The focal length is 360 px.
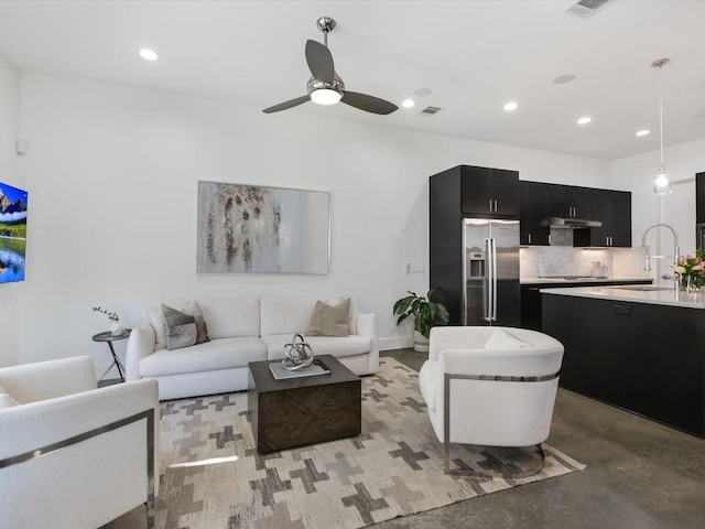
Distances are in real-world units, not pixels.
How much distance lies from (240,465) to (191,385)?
4.27 ft

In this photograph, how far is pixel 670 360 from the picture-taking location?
274 centimetres

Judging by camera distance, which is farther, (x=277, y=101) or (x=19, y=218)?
(x=277, y=101)

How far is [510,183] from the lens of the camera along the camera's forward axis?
16.2 feet

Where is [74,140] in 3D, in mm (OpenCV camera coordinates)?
(-2901, -1293, 3717)

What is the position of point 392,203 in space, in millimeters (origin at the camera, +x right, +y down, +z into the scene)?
(572, -869, 5066)

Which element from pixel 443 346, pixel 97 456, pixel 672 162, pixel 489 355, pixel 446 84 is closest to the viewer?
pixel 97 456

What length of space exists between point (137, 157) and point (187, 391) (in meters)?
2.60

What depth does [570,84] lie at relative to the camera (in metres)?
3.72

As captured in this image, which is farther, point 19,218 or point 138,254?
point 138,254

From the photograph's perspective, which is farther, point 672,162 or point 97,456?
point 672,162

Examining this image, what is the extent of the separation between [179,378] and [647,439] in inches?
147

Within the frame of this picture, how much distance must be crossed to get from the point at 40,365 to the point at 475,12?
3.63m

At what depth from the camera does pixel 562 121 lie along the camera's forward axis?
477cm

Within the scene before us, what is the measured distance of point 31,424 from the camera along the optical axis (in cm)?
127

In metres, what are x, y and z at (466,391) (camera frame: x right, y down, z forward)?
(0.67, 0.74, 2.09)

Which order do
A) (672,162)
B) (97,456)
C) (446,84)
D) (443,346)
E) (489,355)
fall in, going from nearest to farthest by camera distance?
(97,456) → (489,355) → (443,346) → (446,84) → (672,162)

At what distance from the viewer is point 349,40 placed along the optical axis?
118 inches

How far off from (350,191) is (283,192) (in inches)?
36.3

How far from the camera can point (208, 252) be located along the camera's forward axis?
13.6 feet

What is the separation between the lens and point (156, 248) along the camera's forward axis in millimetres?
4000

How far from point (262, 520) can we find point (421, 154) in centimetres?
474

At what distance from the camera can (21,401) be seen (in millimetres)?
1805
